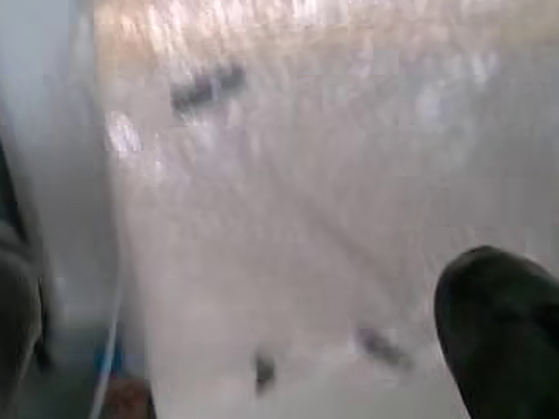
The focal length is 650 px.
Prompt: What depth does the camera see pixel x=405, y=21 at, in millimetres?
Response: 389 mm

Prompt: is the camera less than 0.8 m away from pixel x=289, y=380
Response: Yep

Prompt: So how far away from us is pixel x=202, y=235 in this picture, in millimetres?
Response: 448 mm

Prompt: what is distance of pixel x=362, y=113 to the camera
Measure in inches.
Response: 16 in

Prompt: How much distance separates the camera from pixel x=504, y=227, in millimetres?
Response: 443 mm

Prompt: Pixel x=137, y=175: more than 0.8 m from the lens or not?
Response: Nope

